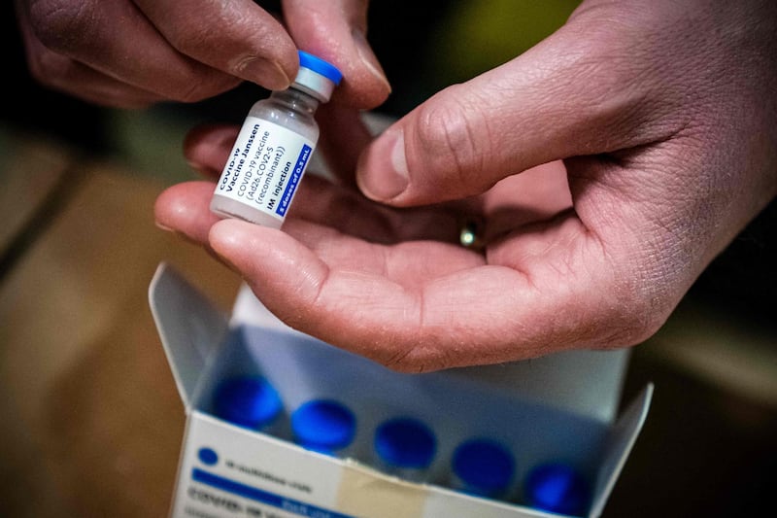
Between the open box flap at pixel (x=185, y=327) and the vial label at pixel (x=265, y=166), how far is it in centimeters? Round it.

4

Determine whether the vial label at pixel (x=265, y=166) or the blue vial cap at pixel (x=247, y=401) is closer to the camera.

vial label

Estimate the depth separation of the spot at pixel (x=464, y=42) relative to the spot at pixel (x=714, y=190). Answer in centimeters. Round it.

7

